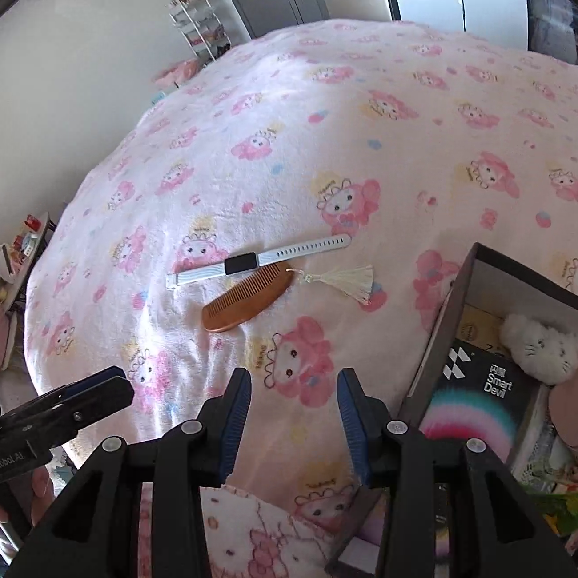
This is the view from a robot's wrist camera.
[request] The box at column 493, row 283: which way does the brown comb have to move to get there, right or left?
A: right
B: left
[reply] A
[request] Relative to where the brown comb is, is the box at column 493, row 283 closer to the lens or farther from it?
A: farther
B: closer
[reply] B
